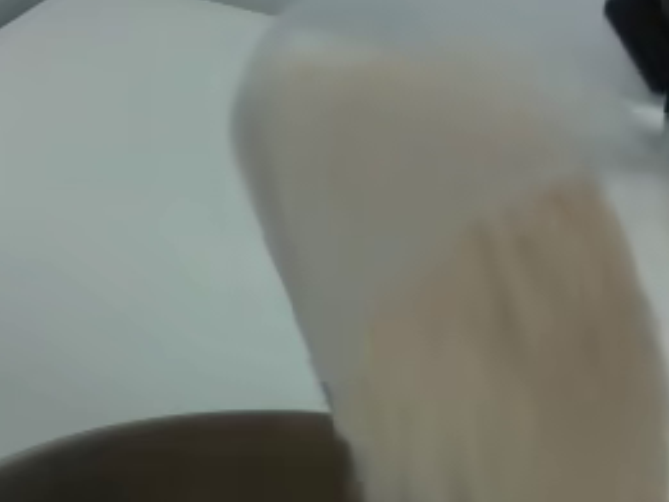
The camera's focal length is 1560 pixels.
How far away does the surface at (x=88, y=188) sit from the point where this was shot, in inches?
24.4 inches.
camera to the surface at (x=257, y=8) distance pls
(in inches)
33.5 inches.
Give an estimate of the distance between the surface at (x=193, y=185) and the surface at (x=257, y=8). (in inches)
9.4 inches.
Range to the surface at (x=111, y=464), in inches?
12.9 inches.
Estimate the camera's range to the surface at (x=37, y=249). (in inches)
22.5 inches.
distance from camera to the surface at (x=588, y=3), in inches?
31.4 inches.
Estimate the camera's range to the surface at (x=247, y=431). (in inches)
13.4 inches.
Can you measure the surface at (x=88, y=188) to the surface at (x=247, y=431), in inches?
11.7 inches.
